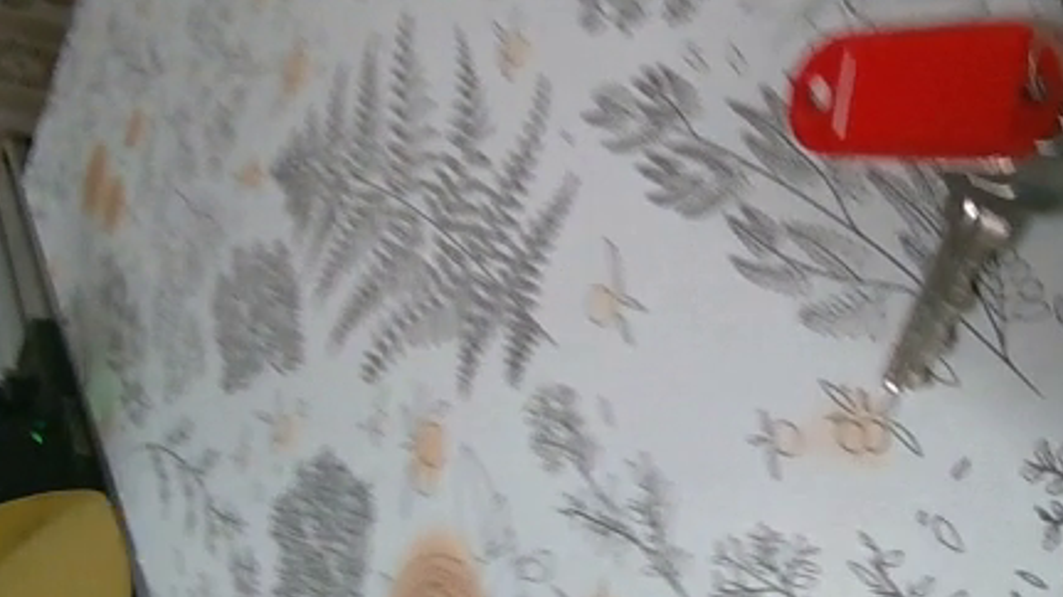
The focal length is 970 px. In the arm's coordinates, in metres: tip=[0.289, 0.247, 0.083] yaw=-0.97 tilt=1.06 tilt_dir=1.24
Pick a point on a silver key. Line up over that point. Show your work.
Silver key: pixel (987, 208)
Spot straight below the gripper: (951, 513)
Gap right in the picture ~ 0.014 m
Gap up in the picture ~ 0.043 m
Picture right, in the arm's axes = (cos(yaw), sin(yaw)) = (cos(-0.97), sin(-0.97)) = (0.565, -0.825)
Picture up, in the arm's axes = (-sin(yaw), cos(yaw)) = (0.825, 0.565)
Move = gap right * picture right + gap up * picture up = 0.014 * (0.565, -0.825) + 0.043 * (0.825, 0.565) = (0.043, 0.013) m
Goal = tip + move = (0.289, 0.247) + (0.043, 0.013) = (0.332, 0.260) m
Distance to move = sqrt(0.043**2 + 0.013**2) = 0.045 m
Lined up to begin with (within 0.02 m)? 0.045 >= 0.02, so no
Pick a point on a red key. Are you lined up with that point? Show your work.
Red key: pixel (970, 90)
Spot straight below the gripper: (951, 513)
Gap right in the picture ~ 0.015 m
Gap up in the picture ~ 0.060 m
Picture right, in the arm's axes = (cos(yaw), sin(yaw)) = (cos(-0.97), sin(-0.97)) = (0.565, -0.825)
Picture up, in the arm's axes = (-sin(yaw), cos(yaw)) = (0.825, 0.565)
Move = gap right * picture right + gap up * picture up = 0.015 * (0.565, -0.825) + 0.060 * (0.825, 0.565) = (0.058, 0.022) m
Goal = tip + move = (0.289, 0.247) + (0.058, 0.022) = (0.347, 0.269) m
Distance to move = sqrt(0.058**2 + 0.022**2) = 0.062 m
Lined up (within 0.02 m)? 0.062 >= 0.02, so no
